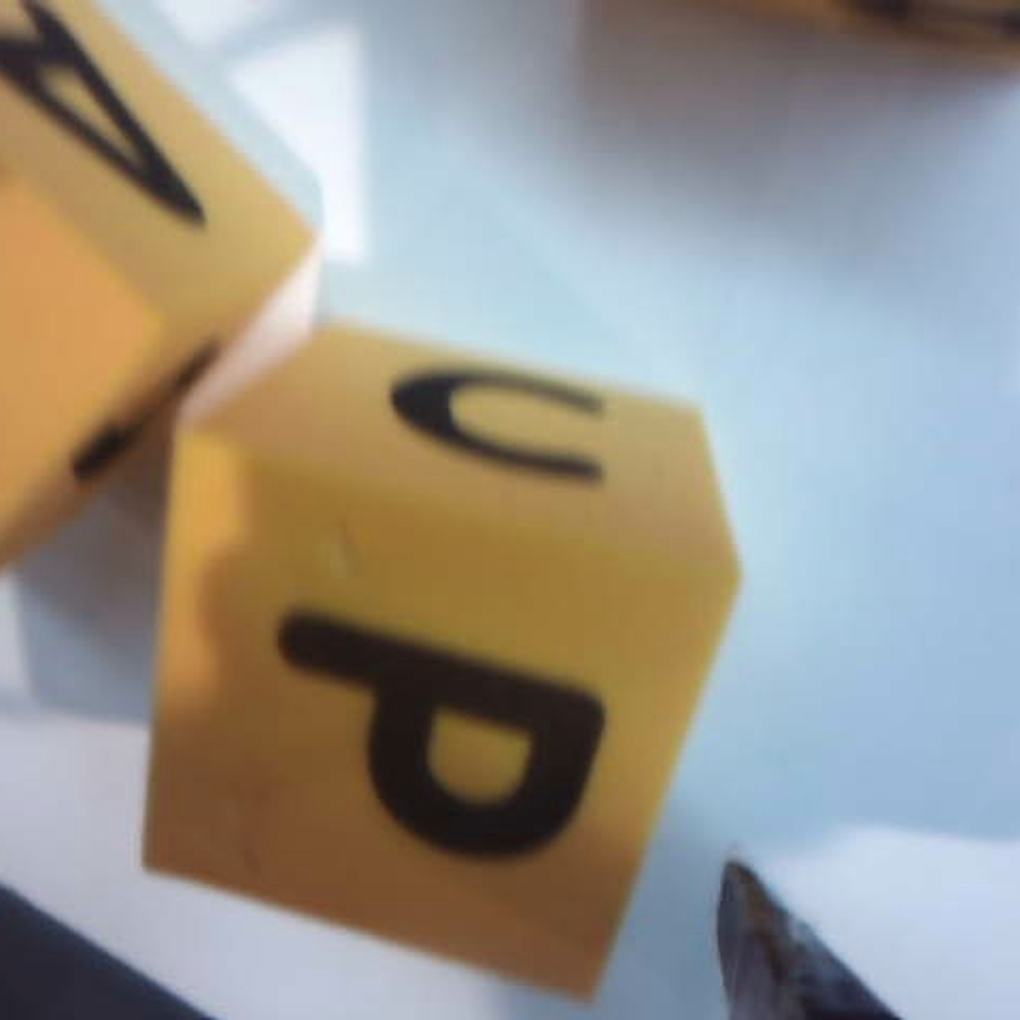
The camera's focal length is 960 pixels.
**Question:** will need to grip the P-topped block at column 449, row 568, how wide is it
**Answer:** 5.1 cm.

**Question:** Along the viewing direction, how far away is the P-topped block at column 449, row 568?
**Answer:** 8.8 cm.

